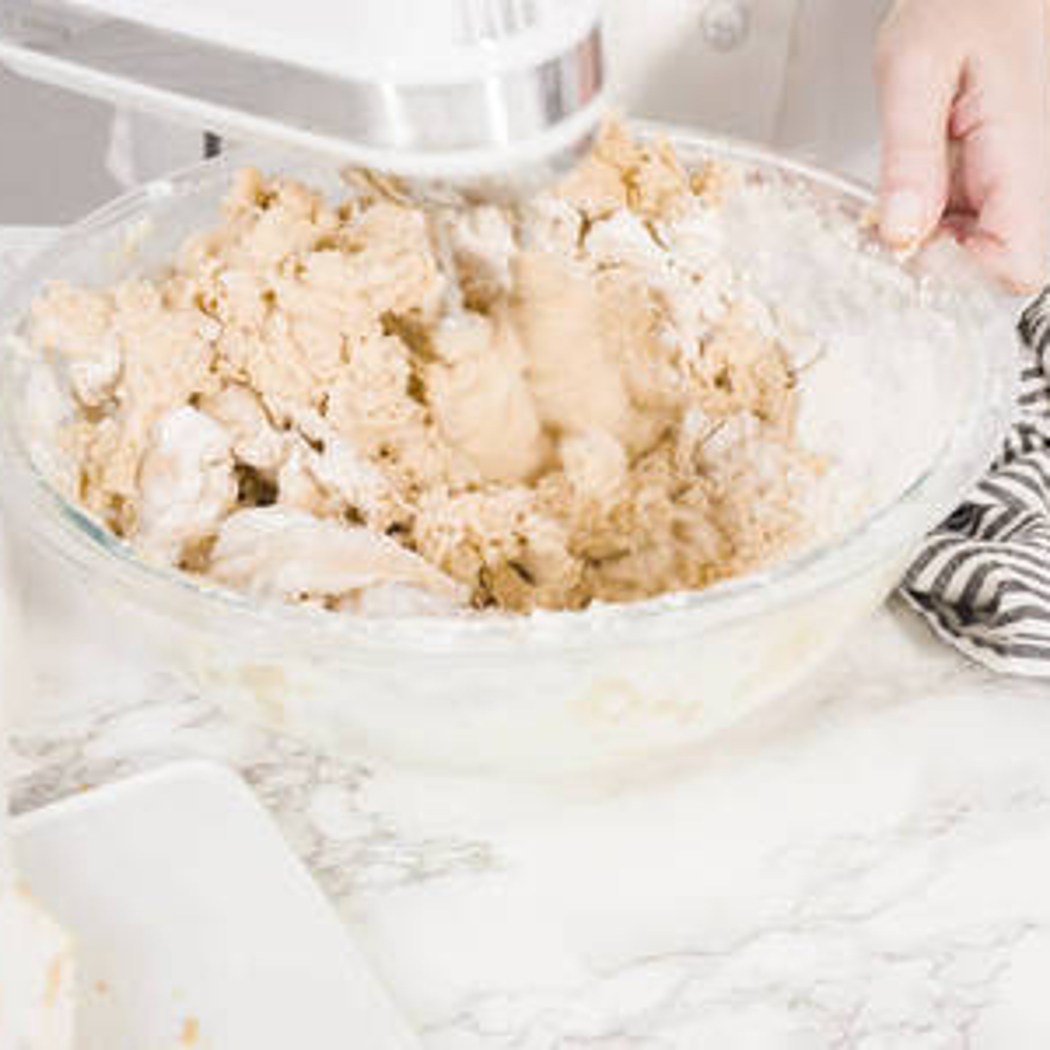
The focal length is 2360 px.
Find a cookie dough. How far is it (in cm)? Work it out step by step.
Position in the image: (442, 393)
Endpoints: (71, 393), (792, 393)
Apparent size = 792 - 71 = 721 px
Real size ≈ 21.4 cm
Depth = focal length · real size / apparent size = 2360 · 21.4 / 721 = 70.0 cm
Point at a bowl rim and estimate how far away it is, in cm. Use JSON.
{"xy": [460, 635], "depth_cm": 58.4}
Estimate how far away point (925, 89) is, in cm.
72.0
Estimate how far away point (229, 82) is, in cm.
53.1
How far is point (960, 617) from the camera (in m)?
0.72
